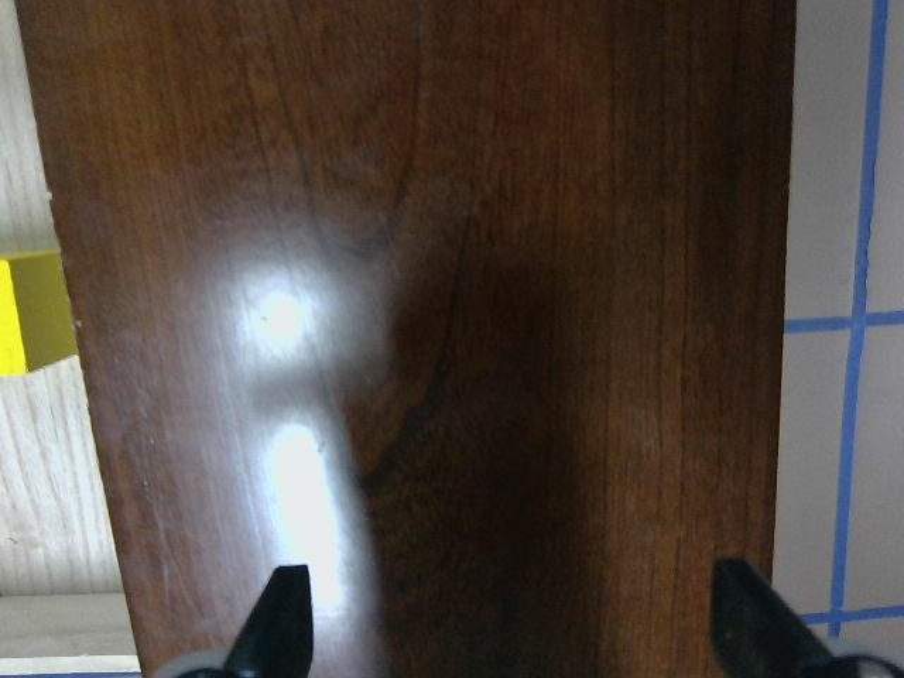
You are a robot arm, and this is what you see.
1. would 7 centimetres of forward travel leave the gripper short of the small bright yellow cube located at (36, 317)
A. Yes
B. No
A.
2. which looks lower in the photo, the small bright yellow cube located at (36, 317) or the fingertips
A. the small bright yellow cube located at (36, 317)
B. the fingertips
B.
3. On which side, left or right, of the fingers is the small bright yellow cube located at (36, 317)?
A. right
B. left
B.
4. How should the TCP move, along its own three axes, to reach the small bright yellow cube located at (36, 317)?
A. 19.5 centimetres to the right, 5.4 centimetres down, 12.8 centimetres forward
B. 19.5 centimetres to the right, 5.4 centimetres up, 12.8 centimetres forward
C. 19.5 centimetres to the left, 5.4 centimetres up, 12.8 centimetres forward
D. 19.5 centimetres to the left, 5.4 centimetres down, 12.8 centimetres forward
C.
